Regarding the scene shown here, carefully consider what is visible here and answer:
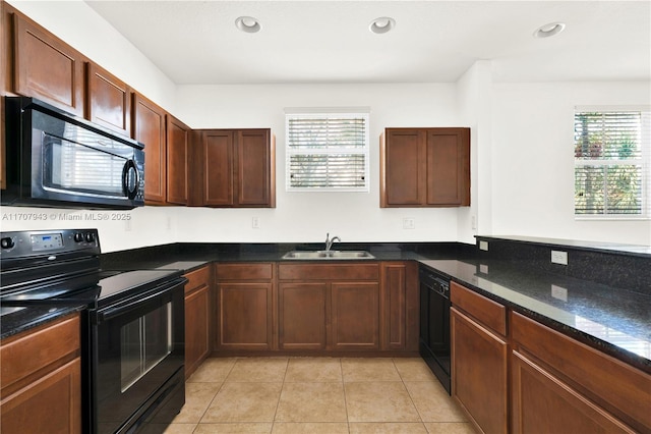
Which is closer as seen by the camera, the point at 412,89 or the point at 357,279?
the point at 357,279

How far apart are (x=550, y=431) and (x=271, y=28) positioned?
2.75 metres

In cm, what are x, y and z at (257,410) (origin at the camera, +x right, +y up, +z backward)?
(-44, -127, -202)

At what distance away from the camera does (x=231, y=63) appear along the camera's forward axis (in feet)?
9.18

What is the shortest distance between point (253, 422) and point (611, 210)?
3.94m

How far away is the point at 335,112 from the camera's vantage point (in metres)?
3.24

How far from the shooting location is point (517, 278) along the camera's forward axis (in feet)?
5.99

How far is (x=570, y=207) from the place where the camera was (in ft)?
10.5

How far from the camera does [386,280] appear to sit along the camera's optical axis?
2.72 meters

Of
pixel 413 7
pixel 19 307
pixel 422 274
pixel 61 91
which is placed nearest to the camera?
pixel 19 307

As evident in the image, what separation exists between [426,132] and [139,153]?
7.81 ft

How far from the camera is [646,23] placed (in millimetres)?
2256

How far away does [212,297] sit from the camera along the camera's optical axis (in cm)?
269

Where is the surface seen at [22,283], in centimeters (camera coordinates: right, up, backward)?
(-145, -32, -147)

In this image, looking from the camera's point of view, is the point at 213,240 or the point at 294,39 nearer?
the point at 294,39

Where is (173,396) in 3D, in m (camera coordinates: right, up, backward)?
(-0.94, -1.11, -1.89)

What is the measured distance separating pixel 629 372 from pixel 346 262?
6.50ft

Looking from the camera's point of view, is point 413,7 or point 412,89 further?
point 412,89

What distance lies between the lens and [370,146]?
327 cm

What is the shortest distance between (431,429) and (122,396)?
66.3 inches

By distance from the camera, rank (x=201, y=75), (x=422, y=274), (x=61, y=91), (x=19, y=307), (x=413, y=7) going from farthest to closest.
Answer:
1. (x=201, y=75)
2. (x=422, y=274)
3. (x=413, y=7)
4. (x=61, y=91)
5. (x=19, y=307)

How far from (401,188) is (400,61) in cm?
114

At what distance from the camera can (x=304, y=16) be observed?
2.14 meters
